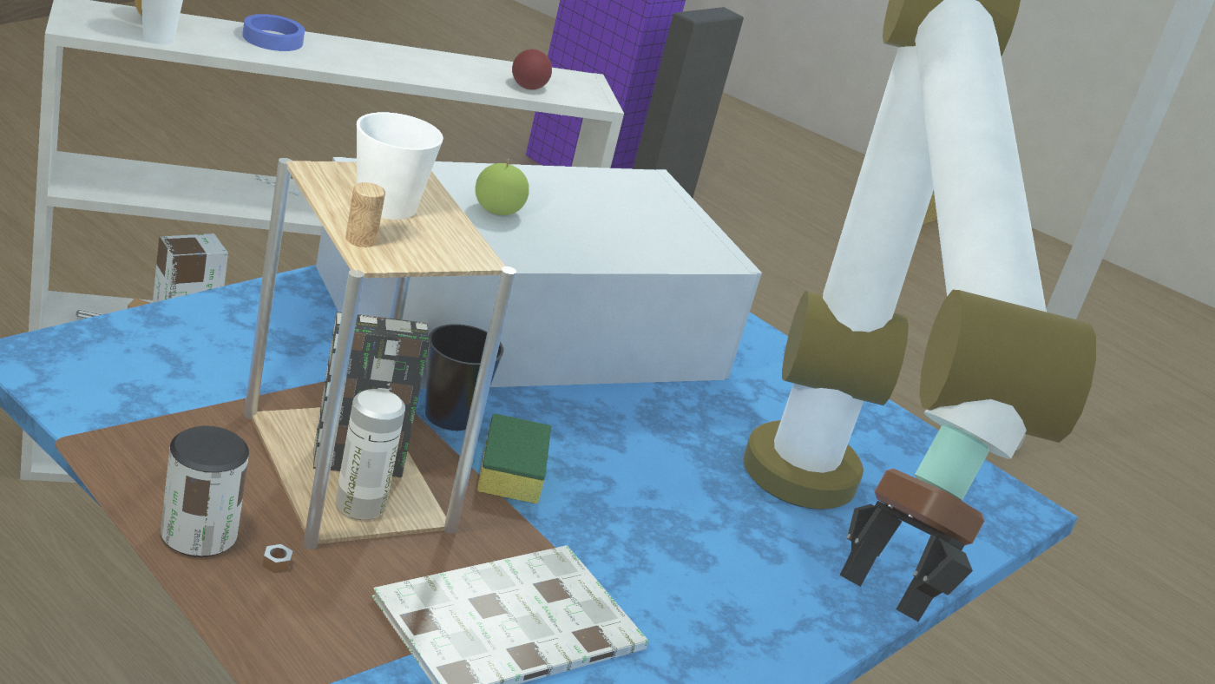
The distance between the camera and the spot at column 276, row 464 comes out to 1.66 meters.
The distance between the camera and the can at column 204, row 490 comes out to 1.47 meters.
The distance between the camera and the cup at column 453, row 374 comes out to 1.76 meters.
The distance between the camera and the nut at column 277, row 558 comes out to 1.52 meters.
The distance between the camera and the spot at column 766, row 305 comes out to 4.00 meters.
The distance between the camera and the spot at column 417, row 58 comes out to 2.59 meters.
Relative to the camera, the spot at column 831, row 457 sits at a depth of 1.84 meters.
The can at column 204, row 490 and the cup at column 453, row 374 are 0.37 meters apart.
